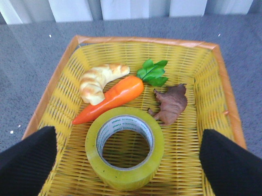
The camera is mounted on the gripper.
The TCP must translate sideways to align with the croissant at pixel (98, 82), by two inches left.
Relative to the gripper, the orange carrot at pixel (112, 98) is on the left.
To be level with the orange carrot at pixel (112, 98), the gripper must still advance nine inches.
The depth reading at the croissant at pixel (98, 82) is fourteen inches.
